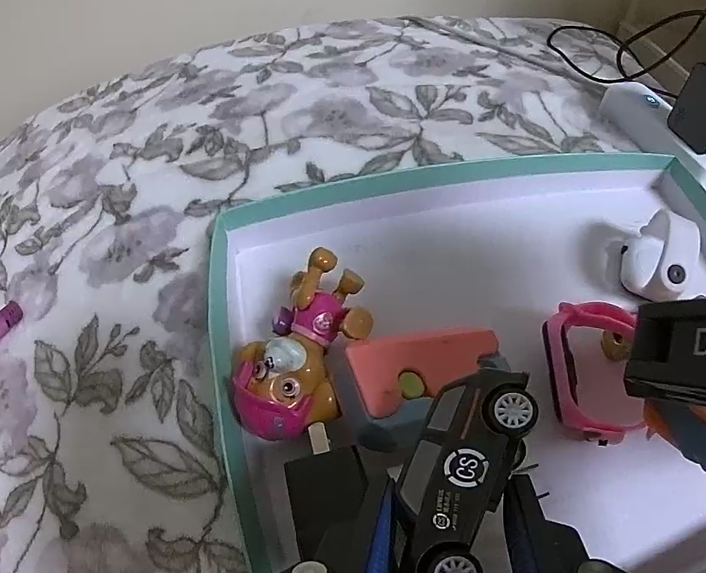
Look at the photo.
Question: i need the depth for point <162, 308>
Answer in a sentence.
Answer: Measured from the camera, point <162, 308> is 235 millimetres away.

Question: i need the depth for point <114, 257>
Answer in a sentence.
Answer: Measured from the camera, point <114, 257> is 262 millimetres away.

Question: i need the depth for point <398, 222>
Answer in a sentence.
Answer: Measured from the camera, point <398, 222> is 251 millimetres away.

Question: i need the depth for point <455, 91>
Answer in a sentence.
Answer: Measured from the camera, point <455, 91> is 336 millimetres away.

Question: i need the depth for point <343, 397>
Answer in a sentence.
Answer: Measured from the camera, point <343, 397> is 155 millimetres away.

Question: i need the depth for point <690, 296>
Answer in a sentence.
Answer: Measured from the camera, point <690, 296> is 213 millimetres away.

